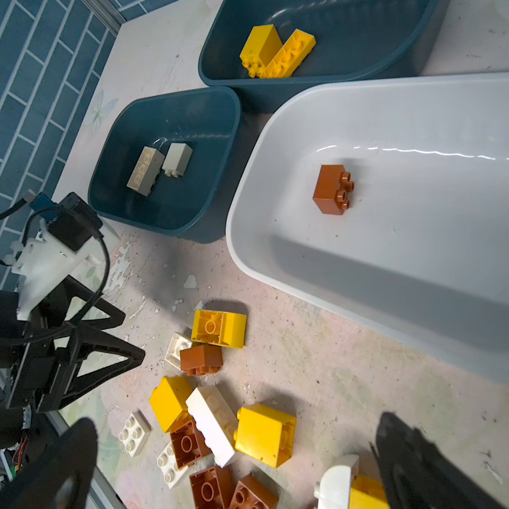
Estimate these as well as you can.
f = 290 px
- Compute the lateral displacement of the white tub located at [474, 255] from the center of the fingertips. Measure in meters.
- 0.179 meters to the right.
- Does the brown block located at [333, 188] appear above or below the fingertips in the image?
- Above.
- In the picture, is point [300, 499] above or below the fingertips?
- Below.
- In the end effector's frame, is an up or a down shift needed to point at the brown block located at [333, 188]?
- Up.
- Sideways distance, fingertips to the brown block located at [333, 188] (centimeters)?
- 9.1 centimeters to the right.
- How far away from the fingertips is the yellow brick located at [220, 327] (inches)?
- 7.9 inches.
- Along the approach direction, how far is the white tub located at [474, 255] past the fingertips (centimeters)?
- 12.6 centimeters.
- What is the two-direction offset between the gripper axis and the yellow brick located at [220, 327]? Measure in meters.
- 0.008 meters to the left, then 0.097 meters down.
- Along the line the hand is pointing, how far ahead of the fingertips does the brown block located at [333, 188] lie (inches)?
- 7.3 inches.
